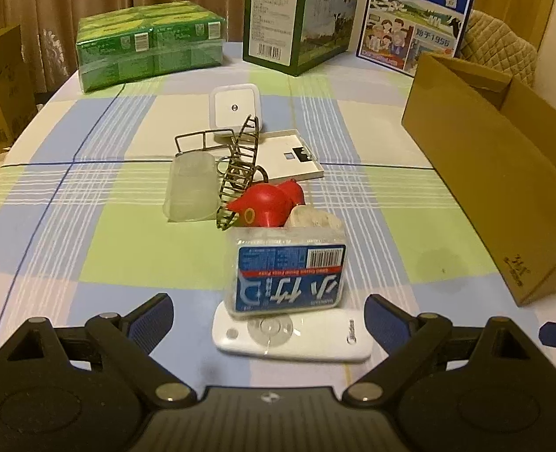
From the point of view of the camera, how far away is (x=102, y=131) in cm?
39.2

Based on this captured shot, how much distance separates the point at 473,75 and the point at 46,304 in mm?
619

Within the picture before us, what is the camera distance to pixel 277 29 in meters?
0.507

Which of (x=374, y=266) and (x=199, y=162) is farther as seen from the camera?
(x=199, y=162)

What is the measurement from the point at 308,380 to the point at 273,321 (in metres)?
0.051

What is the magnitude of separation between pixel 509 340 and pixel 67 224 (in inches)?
13.79

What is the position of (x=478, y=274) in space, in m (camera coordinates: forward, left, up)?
(0.294, -0.209, -0.051)

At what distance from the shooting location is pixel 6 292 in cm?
21.9

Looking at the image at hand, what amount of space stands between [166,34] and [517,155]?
533 mm

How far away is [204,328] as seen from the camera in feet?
0.768

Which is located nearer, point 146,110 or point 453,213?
point 453,213

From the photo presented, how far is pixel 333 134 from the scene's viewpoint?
435mm

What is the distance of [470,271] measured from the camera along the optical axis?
0.296 meters

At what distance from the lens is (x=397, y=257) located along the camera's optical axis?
0.301 meters

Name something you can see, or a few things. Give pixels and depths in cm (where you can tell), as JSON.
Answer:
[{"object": "flat white box", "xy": [289, 157], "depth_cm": 38.6}, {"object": "red toy", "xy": [268, 206], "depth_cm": 27.7}, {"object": "white remote", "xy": [291, 335], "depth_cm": 22.5}, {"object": "green carton", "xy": [296, 17], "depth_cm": 47.5}, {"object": "blue milk carton", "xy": [419, 10], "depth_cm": 53.1}, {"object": "wire rack", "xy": [241, 170]}]

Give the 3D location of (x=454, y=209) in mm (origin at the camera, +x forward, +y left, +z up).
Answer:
(359, -216, 20)

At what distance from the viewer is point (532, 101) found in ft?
1.278

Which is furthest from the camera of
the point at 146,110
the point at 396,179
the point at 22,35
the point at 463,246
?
the point at 22,35
